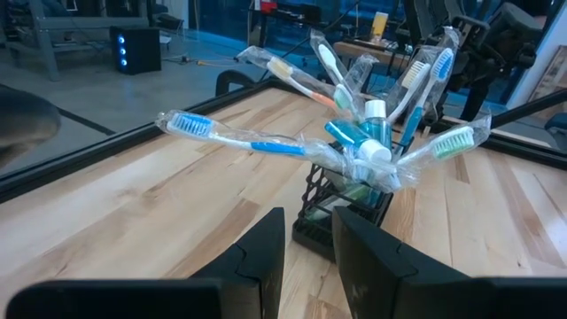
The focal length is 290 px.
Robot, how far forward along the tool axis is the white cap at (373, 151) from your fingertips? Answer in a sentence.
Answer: Along the tool axis, the white cap at (373, 151) sits beyond the tool tip by 11.2 centimeters.
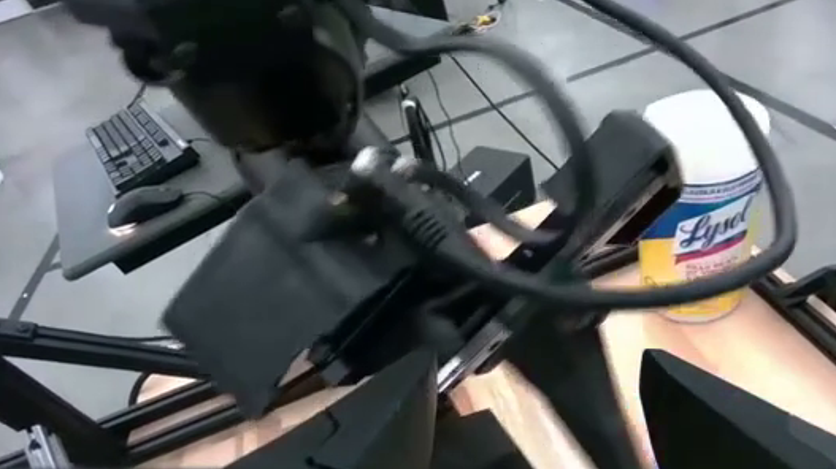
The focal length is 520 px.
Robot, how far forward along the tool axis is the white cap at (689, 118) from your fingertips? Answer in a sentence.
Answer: Along the tool axis, the white cap at (689, 118) sits beyond the tool tip by 36.5 centimeters.
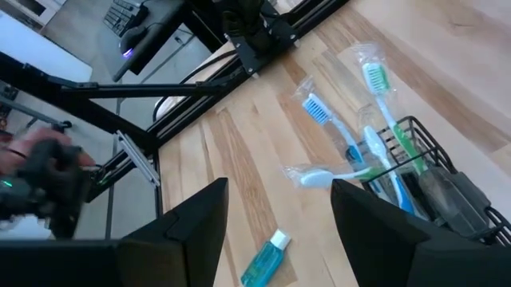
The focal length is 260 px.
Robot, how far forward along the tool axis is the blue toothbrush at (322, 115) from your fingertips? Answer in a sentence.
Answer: Along the tool axis, the blue toothbrush at (322, 115) sits beyond the tool tip by 14.0 centimeters.
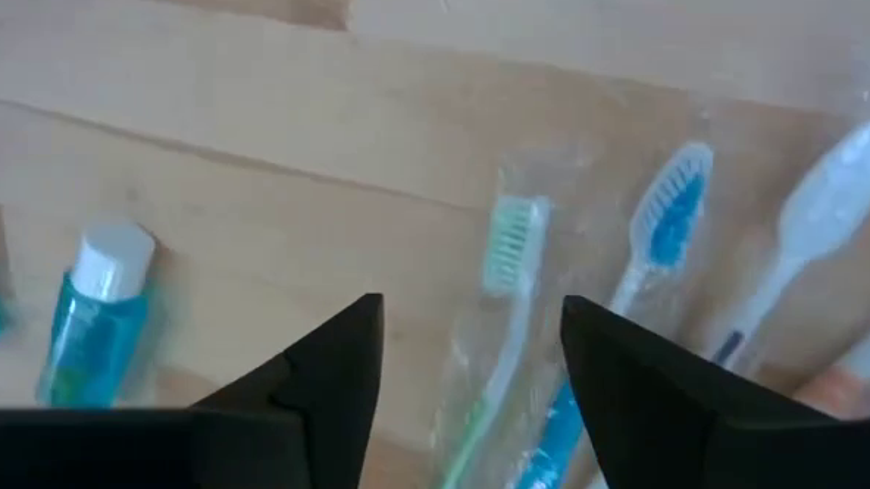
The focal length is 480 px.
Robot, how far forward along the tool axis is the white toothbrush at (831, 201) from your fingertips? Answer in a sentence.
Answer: Along the tool axis, the white toothbrush at (831, 201) sits beyond the tool tip by 1.0 centimeters.
